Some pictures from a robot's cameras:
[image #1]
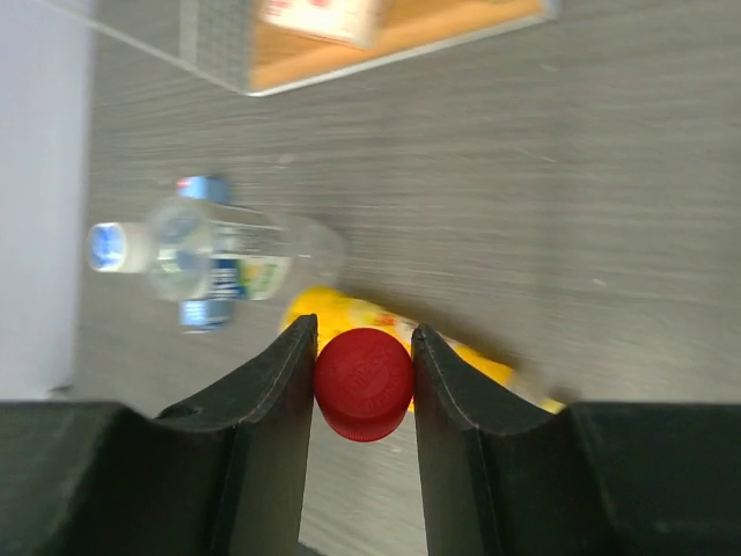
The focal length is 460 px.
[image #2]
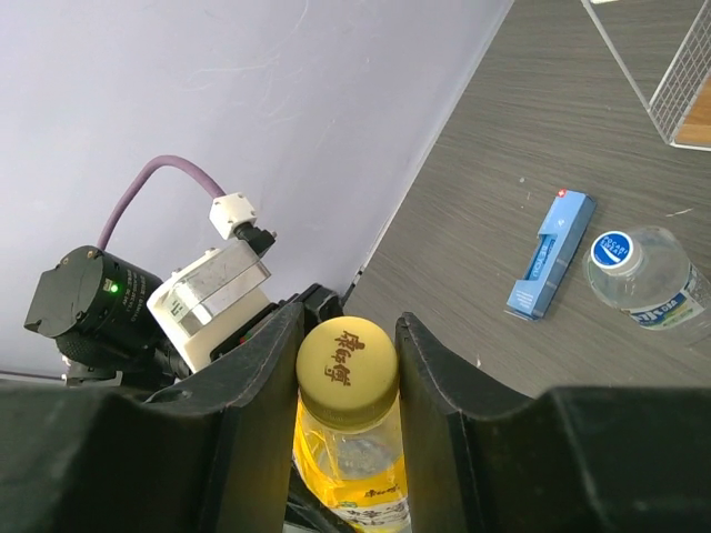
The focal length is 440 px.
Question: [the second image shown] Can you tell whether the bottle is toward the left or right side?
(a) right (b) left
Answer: a

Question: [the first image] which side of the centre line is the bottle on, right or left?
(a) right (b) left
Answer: b

